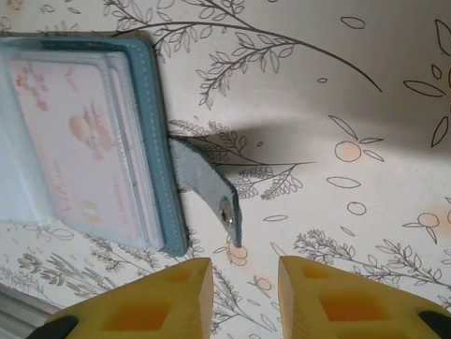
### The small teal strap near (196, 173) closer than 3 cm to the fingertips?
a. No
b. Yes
a

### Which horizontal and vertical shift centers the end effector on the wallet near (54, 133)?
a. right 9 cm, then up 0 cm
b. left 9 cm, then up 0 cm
b

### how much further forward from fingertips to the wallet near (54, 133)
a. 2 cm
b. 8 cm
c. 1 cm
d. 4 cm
b

